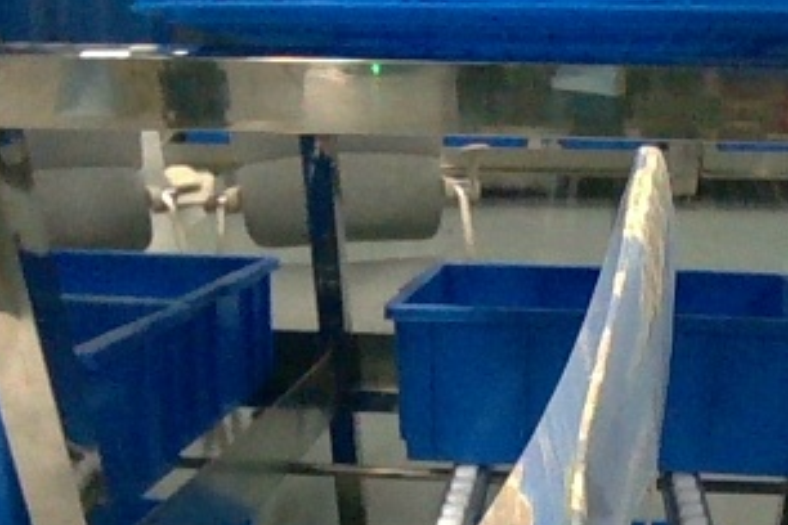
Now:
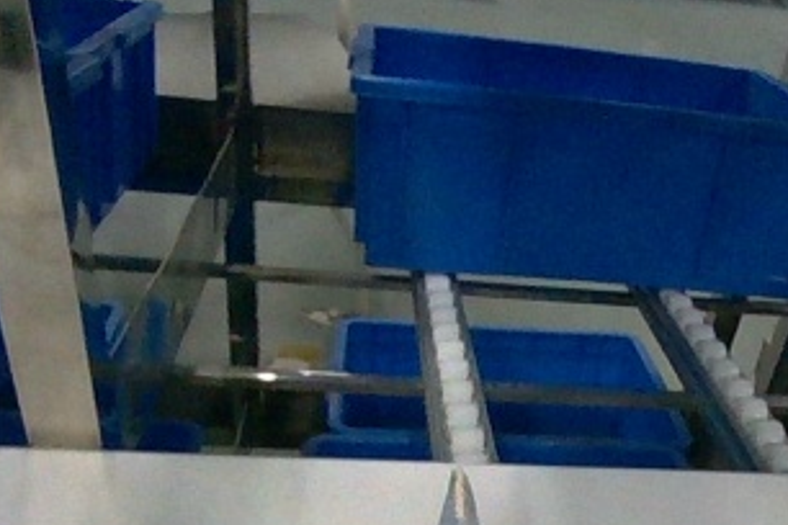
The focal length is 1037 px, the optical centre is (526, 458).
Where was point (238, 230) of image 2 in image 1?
[340, 436]
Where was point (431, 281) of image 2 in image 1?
[460, 471]
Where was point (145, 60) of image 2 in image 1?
[260, 303]
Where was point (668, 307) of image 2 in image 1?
[674, 488]
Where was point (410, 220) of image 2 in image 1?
[441, 419]
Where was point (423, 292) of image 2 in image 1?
[453, 480]
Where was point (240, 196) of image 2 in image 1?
[340, 408]
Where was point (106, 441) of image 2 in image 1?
out of view
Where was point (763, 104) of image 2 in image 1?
out of view
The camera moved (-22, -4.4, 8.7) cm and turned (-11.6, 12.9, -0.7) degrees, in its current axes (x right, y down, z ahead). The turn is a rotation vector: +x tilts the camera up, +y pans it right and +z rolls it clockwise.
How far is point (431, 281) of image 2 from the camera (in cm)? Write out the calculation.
Same point in image 1: (460, 471)
Lens distortion: small
With the camera's turn undone = (460, 471) rotated by (11.6, -12.9, 0.7) degrees = (215, 251)
Disparity in x = 215 - 431 = -216 px
Pixels from centre = 215 - 526 = -311 px
Depth = (focal length * move right - pixels from centre * move ahead) / disparity = (1037 * (-22) - (-311) * 8.7) / (-216) = (-22814 - (-2705.7)) / (-216) = -20108.3 / (-216) = 93.1 cm
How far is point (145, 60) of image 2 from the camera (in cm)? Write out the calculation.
Same point in image 1: (260, 303)
Lens distortion: small
With the camera's turn undone = (260, 303) rotated by (11.6, -12.9, 0.7) degrees = (-30, 46)
Disparity in x = -30 - 145 = -175 px
Pixels from centre = -30 - 526 = -556 px
Depth = (focal length * move right - pixels from centre * move ahead) / disparity = (1037 * (-22) - (-556) * 8.7) / (-175) = (-22814 - (-4837.2)) / (-175) = -17976.8 / (-175) = 102.7 cm
